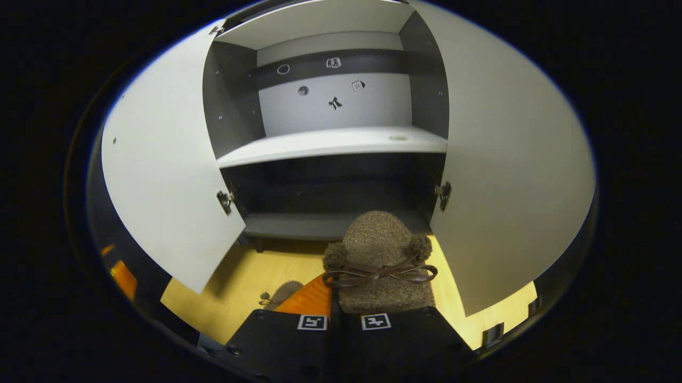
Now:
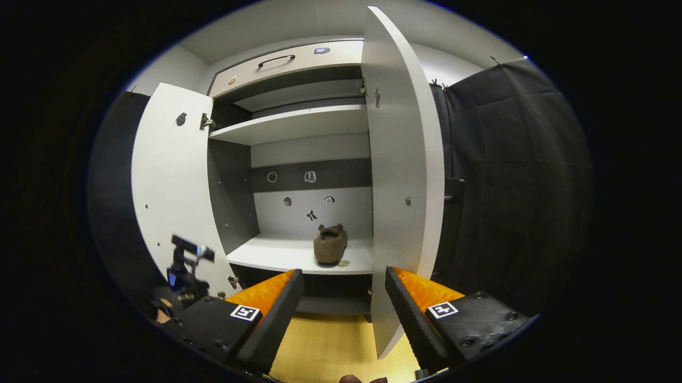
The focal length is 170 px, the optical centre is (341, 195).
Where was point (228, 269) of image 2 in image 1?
[218, 179]
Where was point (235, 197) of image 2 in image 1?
[235, 88]
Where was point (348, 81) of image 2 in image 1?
out of view
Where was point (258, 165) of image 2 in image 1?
[265, 63]
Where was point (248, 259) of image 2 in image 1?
[249, 153]
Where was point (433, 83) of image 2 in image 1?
out of view
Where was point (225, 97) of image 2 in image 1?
out of view
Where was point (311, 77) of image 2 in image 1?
out of view
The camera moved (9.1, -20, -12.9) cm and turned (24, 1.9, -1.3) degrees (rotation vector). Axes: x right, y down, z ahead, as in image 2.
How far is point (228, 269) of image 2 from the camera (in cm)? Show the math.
Match in image 1: (218, 179)
Lens distortion: too large to triangulate
Depth by eye ~ 42.5 cm
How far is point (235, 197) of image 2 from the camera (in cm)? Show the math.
Match in image 1: (235, 88)
Lens distortion: too large to triangulate
Depth by eye ~ 55.0 cm
